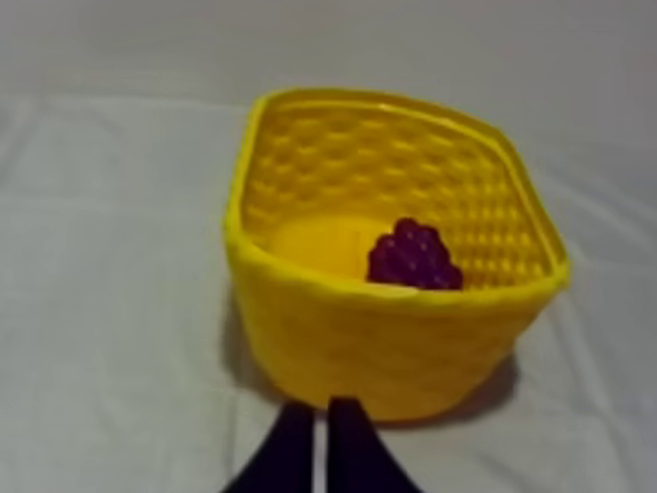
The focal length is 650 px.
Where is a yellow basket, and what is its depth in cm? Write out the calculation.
Position in the image: (389, 338)
Edge pixels: (224, 220), (553, 296)
Size in pixels = √((553 - 224)² + (296 - 220)²) = 338 px
Actual size ≈ 16.3 cm
Distance from the camera = focal length · actual size / size in pixels = 650 · 16.3 / 338 = 31.3 cm
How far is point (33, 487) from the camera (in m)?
0.28
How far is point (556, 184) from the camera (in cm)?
60.8
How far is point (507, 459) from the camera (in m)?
0.35
